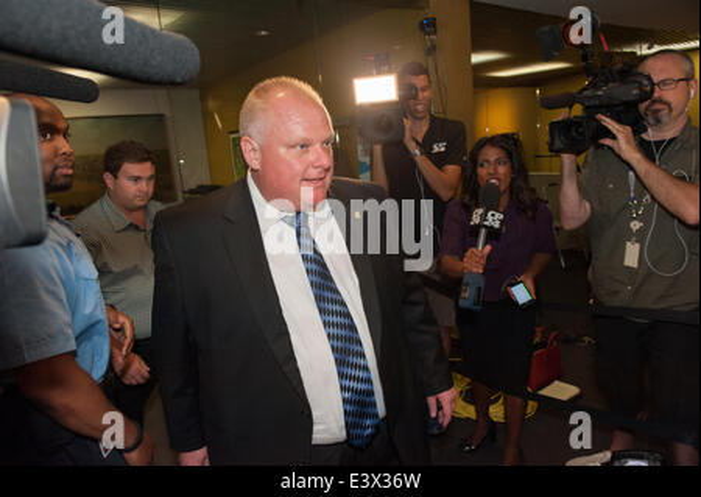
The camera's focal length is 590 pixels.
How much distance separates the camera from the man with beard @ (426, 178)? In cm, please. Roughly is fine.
Around 263 centimetres.
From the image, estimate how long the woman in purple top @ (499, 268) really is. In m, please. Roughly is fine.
Estimated 1.35 metres.
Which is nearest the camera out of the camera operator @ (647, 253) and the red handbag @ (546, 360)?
The camera operator, it seems.
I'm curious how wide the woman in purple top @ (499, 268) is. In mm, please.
The woman in purple top @ (499, 268): about 376 millimetres.
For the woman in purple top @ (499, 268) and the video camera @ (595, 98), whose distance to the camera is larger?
The woman in purple top, by depth.
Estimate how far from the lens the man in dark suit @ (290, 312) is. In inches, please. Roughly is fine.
Roughly 68 inches.
